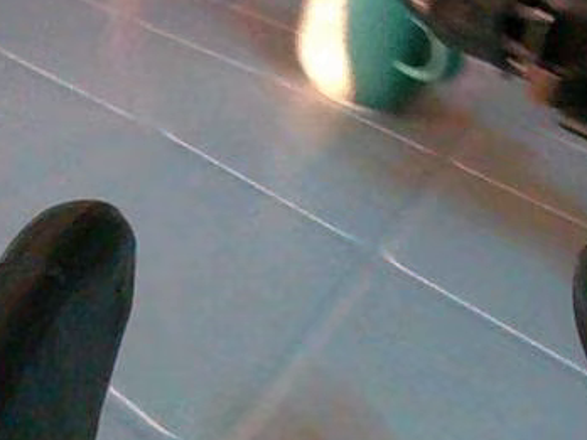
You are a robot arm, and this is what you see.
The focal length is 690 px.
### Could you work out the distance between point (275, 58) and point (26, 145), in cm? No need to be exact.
19 centimetres

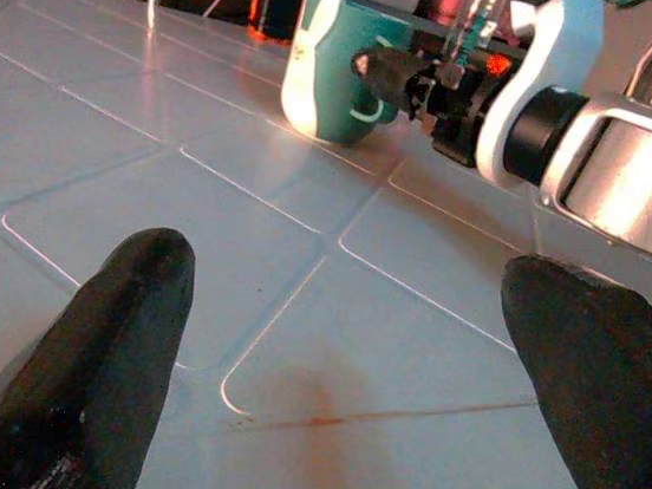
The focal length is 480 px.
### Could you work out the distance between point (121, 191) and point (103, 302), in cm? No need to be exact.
15 centimetres

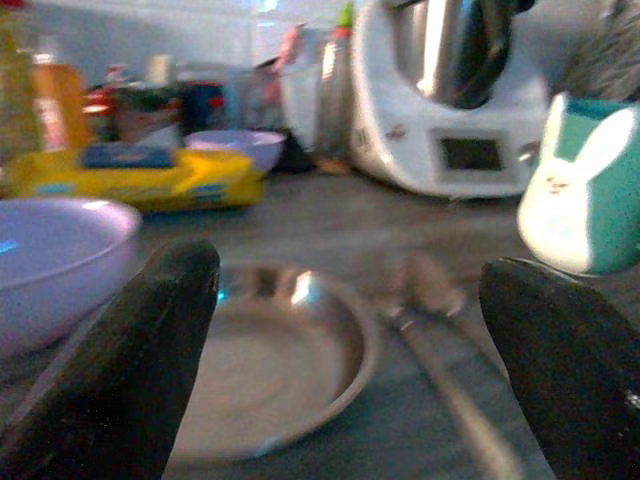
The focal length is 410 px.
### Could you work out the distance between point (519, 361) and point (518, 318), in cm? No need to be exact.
1 centimetre

